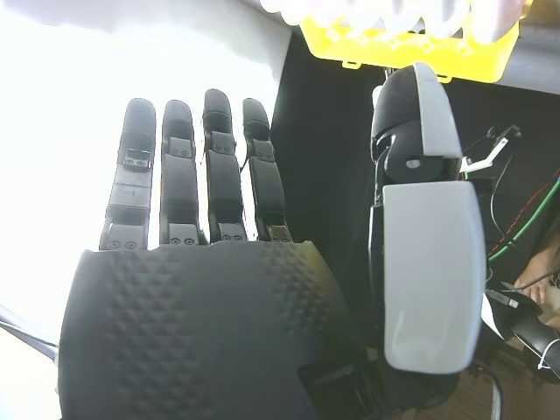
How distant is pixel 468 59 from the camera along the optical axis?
0.394 meters

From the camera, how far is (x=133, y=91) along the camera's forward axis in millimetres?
442
